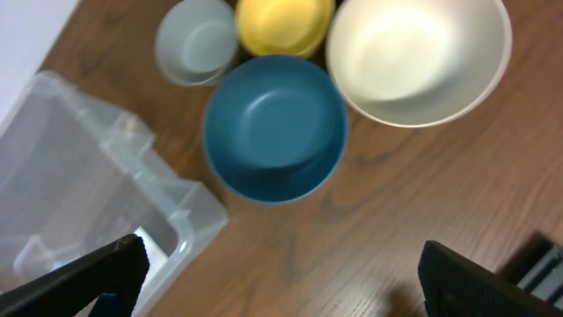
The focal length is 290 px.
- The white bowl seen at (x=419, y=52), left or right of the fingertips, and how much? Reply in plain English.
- The TCP must translate sideways to align with the white bowl seen at (x=419, y=52), by 167 millimeters to the right.
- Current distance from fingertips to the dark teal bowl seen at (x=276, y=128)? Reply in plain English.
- The dark teal bowl seen at (x=276, y=128) is located 297 millimeters from the end effector's fingertips.
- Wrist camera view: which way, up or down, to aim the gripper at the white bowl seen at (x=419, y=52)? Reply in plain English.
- To point straight at the white bowl seen at (x=419, y=52), the robot's hand shifts in its camera picture up.
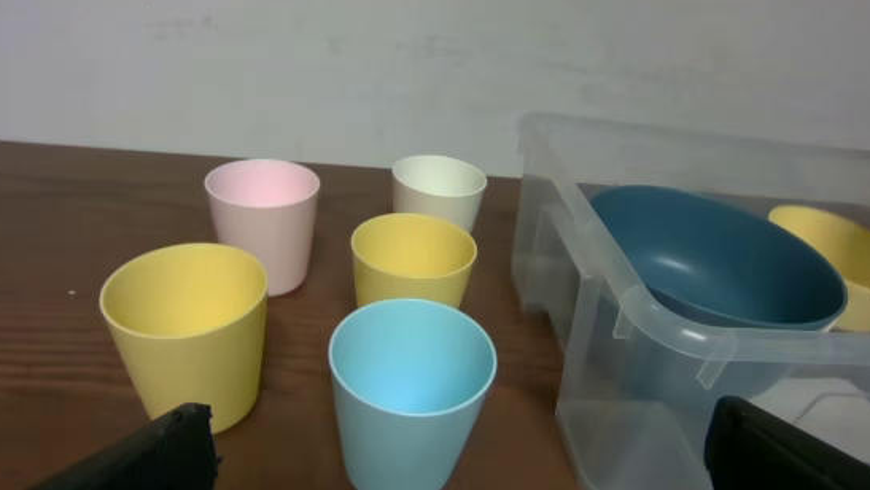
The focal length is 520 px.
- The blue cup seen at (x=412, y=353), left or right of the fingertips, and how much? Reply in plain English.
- The TCP must translate sideways to align with the blue cup seen at (x=412, y=353), by 20 millimeters to the left.
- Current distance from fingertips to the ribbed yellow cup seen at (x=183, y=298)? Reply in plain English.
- The ribbed yellow cup seen at (x=183, y=298) is located 249 millimeters from the end effector's fingertips.
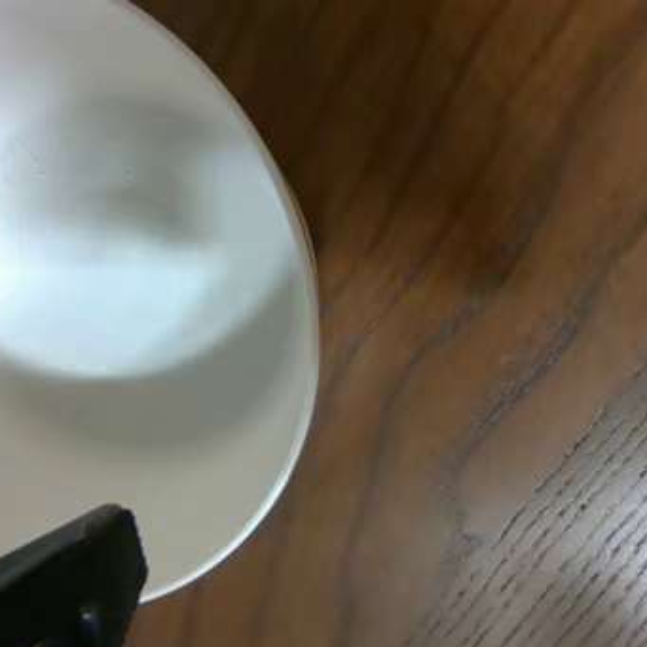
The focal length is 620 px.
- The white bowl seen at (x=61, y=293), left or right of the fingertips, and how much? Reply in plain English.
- The TCP must translate sideways to align with the white bowl seen at (x=61, y=293), by 87 millimeters to the left.
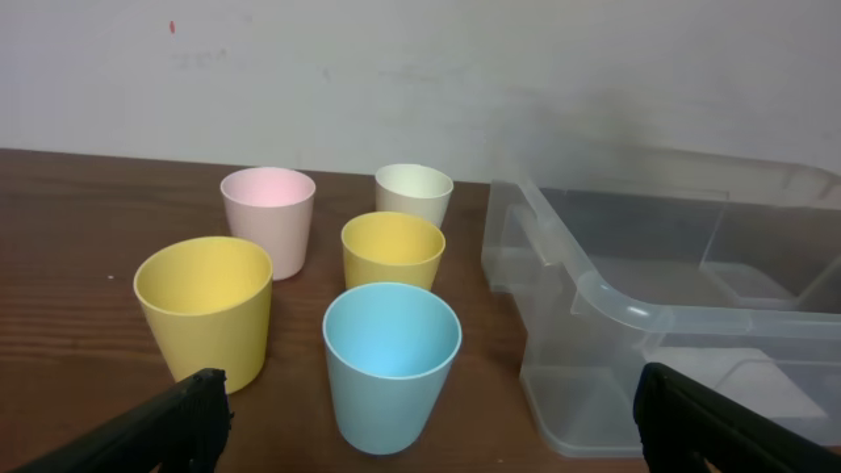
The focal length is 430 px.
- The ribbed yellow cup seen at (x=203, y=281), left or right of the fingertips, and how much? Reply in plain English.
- The TCP must translate sideways to align with the ribbed yellow cup seen at (x=203, y=281), by 150 millimeters to the left.
